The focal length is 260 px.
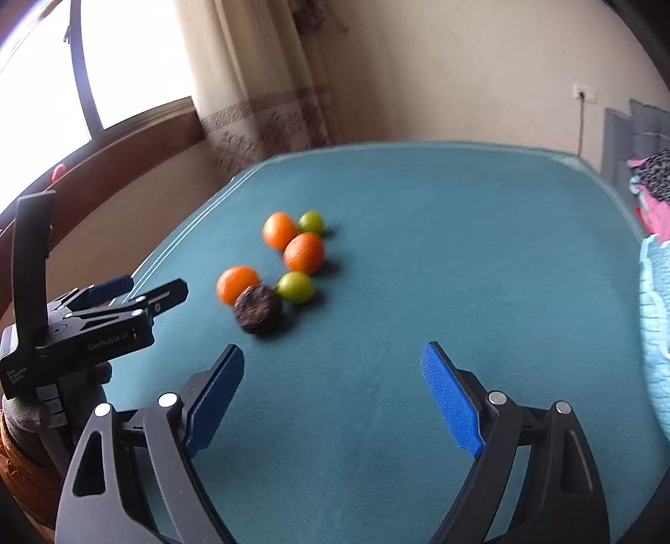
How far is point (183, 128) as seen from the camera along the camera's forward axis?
55.4 centimetres

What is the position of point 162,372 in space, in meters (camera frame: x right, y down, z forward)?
(-0.161, 0.092, 0.193)

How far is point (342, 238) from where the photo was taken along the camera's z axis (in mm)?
277

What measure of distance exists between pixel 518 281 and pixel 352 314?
0.148m

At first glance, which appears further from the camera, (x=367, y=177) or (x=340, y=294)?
(x=367, y=177)

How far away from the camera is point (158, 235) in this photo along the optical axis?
1.811 feet

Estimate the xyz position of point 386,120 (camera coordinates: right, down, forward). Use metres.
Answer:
(0.302, -0.878, 1.243)

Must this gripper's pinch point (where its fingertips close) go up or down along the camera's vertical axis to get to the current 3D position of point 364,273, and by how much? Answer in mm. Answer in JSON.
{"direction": "up", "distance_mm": 39}

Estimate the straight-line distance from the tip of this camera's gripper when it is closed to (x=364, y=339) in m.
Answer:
0.059

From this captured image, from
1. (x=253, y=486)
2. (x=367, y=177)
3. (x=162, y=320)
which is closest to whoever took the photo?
(x=253, y=486)

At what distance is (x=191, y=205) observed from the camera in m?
0.638

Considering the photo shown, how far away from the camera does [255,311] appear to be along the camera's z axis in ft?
0.652

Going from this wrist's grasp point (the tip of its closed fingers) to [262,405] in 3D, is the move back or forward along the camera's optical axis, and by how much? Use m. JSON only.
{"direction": "forward", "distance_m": 0.031}

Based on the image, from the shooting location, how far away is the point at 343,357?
17.6 centimetres

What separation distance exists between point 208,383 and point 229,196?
1.462 feet

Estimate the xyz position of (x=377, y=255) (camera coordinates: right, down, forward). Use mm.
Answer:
(43, -19, 245)

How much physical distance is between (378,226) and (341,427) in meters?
0.209

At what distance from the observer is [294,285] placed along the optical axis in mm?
210

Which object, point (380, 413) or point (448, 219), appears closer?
point (380, 413)

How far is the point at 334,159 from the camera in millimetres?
471

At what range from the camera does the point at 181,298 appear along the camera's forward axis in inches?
6.62

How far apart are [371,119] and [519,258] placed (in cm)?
138.7

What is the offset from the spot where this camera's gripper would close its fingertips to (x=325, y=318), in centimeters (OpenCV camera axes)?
(-0.7, -0.3, 7.7)

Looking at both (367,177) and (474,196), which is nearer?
(474,196)

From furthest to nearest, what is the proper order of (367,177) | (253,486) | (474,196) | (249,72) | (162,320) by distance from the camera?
(249,72), (367,177), (474,196), (162,320), (253,486)

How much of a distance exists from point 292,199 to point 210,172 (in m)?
0.492

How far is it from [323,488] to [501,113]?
159.7 centimetres
